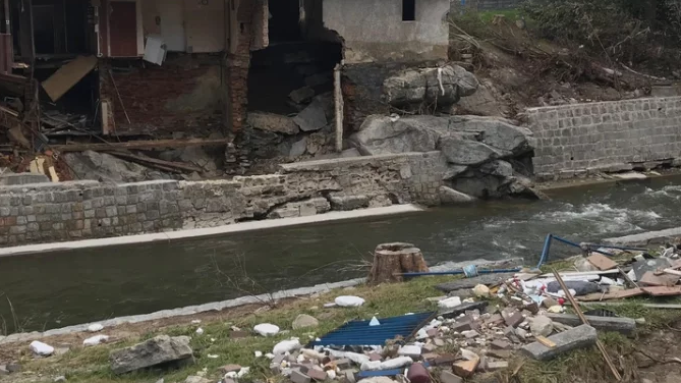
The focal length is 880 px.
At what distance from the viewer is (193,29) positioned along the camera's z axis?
2092 cm

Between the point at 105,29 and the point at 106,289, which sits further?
the point at 105,29

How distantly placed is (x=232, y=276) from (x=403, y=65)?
984 cm

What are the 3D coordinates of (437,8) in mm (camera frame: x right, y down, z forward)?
(2462, -4669, 22301)

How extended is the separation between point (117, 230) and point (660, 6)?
1878cm

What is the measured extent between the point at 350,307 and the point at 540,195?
1211 cm

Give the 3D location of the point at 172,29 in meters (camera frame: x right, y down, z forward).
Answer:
(-4.04, -3.90, 20.74)

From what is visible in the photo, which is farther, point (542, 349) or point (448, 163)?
point (448, 163)

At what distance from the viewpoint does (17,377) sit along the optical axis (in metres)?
7.85

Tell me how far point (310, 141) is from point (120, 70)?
4859 millimetres

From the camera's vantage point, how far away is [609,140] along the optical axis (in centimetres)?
2213

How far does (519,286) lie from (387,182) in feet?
36.2

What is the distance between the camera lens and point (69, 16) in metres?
20.8

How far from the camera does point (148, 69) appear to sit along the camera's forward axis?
20.7 meters

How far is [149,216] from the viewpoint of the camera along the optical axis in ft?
56.4

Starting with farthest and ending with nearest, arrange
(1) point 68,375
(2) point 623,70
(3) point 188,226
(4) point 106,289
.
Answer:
(2) point 623,70 → (3) point 188,226 → (4) point 106,289 → (1) point 68,375

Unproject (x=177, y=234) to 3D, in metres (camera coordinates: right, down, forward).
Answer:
(-3.17, 0.84, 16.94)

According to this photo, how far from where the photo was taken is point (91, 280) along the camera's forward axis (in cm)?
1399

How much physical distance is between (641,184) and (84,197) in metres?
12.8

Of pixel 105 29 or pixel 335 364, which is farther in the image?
pixel 105 29

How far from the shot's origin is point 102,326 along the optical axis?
10531 millimetres

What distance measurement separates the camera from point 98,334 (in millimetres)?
10113

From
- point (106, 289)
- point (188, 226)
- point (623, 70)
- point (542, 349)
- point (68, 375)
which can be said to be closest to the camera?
point (542, 349)
